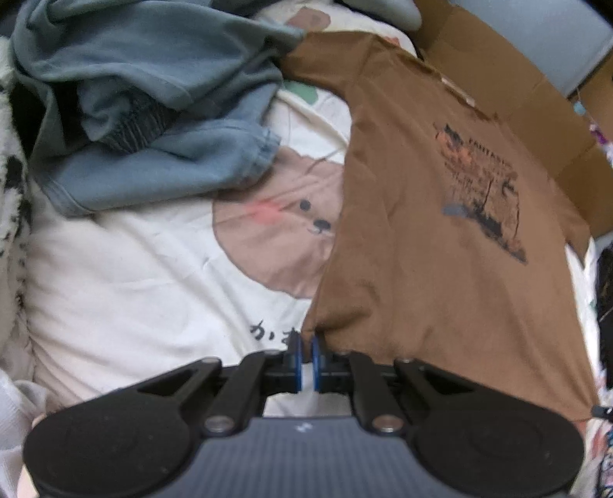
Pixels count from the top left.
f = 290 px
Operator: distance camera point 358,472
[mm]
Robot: 39 mm
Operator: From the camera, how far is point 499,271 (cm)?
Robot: 30.8 cm
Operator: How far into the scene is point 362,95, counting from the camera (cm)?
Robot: 38.0 cm
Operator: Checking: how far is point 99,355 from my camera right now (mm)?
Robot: 170 mm
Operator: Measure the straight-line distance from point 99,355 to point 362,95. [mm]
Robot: 453 mm
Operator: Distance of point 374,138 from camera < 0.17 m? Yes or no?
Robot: No
